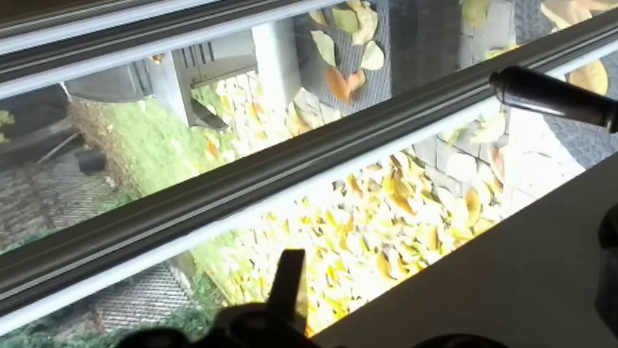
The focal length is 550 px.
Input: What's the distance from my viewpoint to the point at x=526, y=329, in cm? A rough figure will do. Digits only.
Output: 22
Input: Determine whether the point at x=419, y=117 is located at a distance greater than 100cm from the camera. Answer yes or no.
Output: No.
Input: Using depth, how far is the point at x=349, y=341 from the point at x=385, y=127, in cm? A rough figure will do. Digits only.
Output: 22
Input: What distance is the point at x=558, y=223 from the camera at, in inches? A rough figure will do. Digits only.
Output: 11
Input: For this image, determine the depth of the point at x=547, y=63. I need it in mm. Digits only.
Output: 504
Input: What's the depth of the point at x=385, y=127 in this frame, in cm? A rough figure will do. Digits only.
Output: 42
